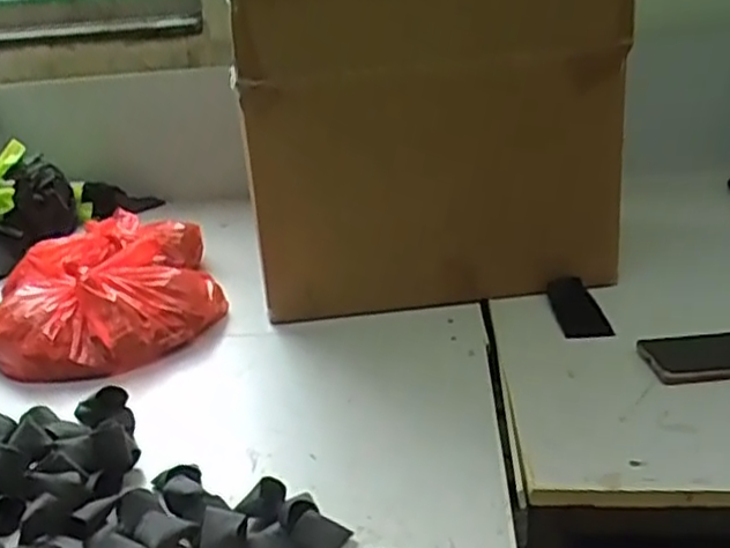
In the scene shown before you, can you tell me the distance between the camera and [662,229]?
3.545ft

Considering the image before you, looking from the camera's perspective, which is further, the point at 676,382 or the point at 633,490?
the point at 676,382

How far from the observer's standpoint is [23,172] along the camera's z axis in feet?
4.100

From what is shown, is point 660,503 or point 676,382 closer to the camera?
point 660,503

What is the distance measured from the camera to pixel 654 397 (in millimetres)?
783

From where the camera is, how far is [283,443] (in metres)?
0.748

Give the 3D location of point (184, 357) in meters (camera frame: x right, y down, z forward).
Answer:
(-0.219, 0.101, 0.943)

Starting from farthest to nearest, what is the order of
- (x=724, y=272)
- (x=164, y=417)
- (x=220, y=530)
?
(x=724, y=272) → (x=164, y=417) → (x=220, y=530)

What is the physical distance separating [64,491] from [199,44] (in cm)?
96.8

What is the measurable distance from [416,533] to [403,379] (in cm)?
25.8

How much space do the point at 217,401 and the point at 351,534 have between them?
27.6cm

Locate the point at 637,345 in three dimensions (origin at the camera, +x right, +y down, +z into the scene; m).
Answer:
(0.291, 0.076, 0.857)

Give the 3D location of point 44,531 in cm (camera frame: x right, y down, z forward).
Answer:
(-27.3, 21.9, 65.8)

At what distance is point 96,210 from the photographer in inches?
56.25

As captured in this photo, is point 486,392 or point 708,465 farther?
point 486,392

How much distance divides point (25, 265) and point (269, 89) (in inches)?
17.78

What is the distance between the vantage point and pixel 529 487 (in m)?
0.679

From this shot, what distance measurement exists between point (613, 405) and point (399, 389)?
219 millimetres

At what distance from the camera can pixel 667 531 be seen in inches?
27.13

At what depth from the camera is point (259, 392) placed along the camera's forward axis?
0.855 m

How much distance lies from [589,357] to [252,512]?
16.49 inches

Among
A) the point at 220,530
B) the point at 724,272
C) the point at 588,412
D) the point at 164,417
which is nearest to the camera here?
the point at 220,530

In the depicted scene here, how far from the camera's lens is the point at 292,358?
91.6cm
